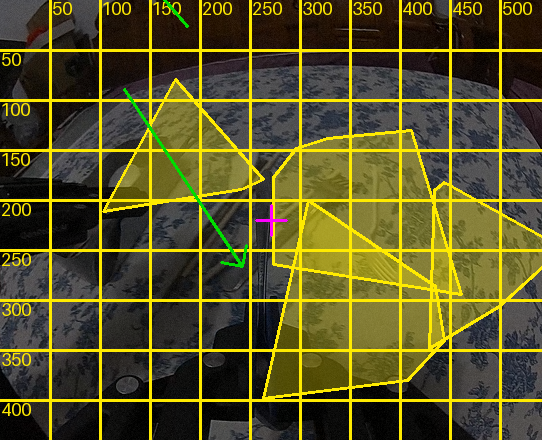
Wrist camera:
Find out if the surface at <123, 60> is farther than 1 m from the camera Yes
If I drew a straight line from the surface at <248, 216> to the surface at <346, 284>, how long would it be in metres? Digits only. 0.127
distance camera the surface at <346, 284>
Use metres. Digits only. 0.217
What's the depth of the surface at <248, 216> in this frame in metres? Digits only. 0.291
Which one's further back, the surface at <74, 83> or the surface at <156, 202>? surface at <74, 83>
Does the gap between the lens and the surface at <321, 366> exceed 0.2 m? No
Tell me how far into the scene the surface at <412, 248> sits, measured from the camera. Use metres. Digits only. 0.224
